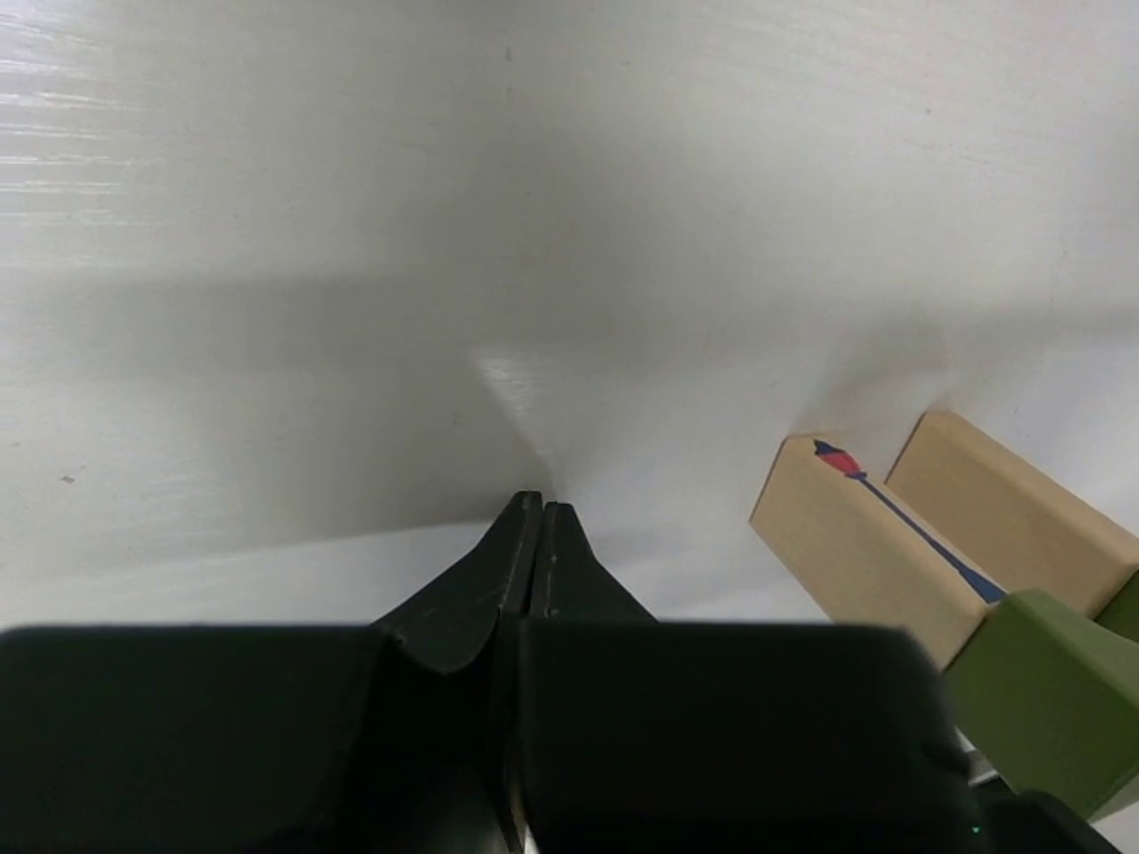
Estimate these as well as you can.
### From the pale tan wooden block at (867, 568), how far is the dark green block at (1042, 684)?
about 3.8 cm

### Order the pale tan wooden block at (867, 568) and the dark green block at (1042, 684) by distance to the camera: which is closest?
the dark green block

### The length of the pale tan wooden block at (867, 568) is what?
about 5.8 cm

